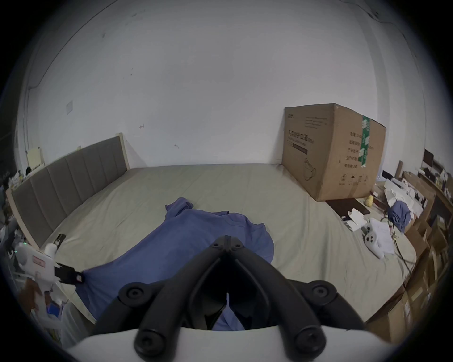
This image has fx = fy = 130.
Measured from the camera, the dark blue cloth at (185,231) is 16.9 inches away.
